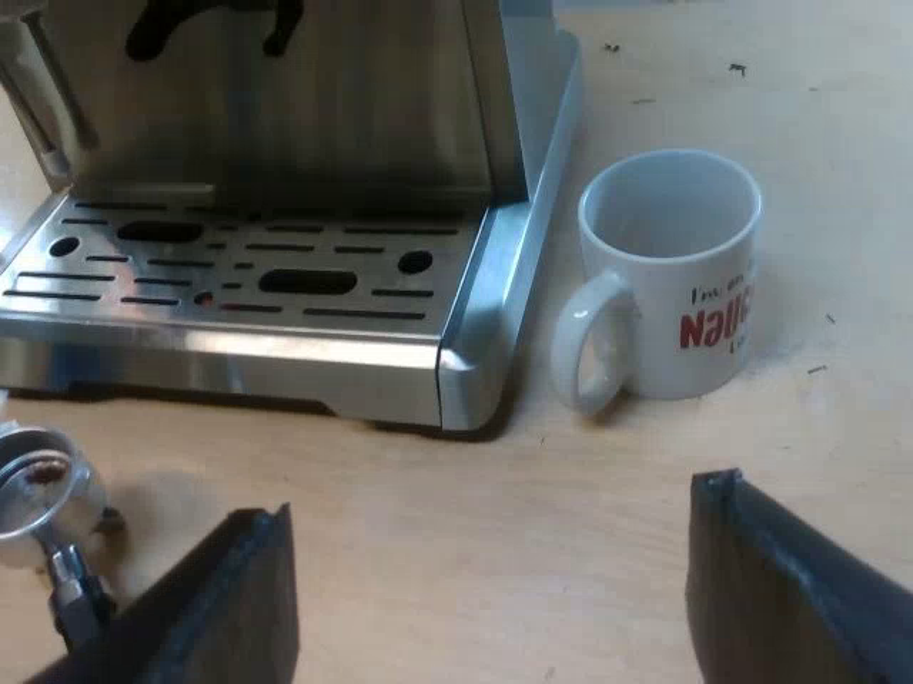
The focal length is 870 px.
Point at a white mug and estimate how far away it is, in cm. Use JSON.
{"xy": [671, 280], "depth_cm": 38.2}
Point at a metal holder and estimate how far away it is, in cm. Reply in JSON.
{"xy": [43, 499], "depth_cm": 41.0}
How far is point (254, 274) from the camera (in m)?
0.48
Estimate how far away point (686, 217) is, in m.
0.44
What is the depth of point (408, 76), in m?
0.45
